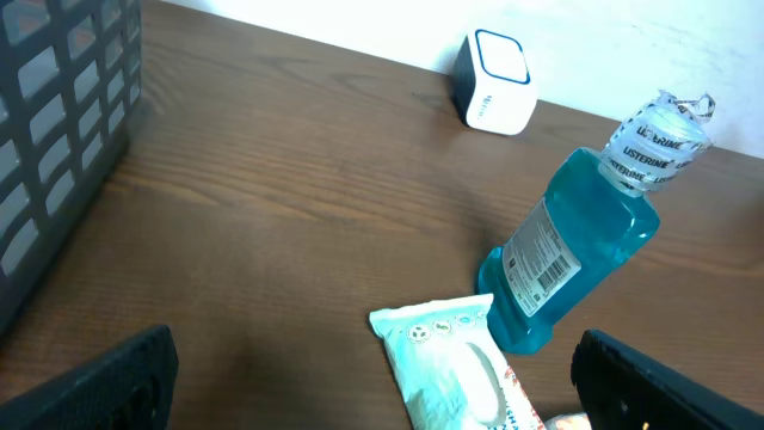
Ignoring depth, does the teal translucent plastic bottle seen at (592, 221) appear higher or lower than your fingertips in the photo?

higher

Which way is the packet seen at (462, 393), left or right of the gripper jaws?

right

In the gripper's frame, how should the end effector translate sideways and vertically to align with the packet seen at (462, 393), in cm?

4.2 right / 10.1 down

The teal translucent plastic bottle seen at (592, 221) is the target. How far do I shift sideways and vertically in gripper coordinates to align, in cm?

11.3 right / 2.2 down

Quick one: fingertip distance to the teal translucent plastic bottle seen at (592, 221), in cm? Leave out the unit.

16.3

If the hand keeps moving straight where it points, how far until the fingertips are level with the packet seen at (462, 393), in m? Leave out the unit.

0.071

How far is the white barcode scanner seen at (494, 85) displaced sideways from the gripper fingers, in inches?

5.1 right

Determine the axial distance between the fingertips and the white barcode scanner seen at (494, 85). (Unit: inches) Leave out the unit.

16.0

